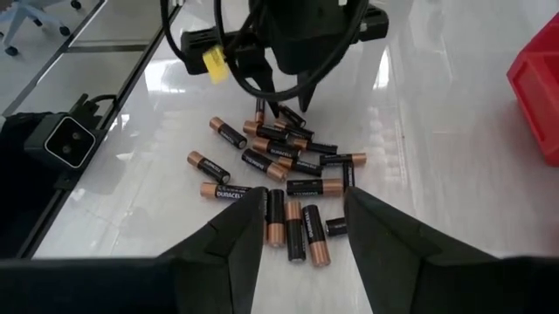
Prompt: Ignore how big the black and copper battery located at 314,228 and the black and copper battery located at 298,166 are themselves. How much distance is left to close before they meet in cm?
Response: 3.3

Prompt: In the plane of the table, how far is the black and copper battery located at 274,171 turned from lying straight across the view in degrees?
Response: 36

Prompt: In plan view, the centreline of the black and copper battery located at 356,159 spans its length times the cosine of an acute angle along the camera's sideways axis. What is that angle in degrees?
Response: 0

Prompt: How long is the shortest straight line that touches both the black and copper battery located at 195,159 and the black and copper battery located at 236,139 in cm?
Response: 2.8

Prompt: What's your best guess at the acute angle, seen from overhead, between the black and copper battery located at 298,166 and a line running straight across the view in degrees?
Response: 22

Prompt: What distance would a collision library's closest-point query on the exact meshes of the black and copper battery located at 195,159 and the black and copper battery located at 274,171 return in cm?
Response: 1.9

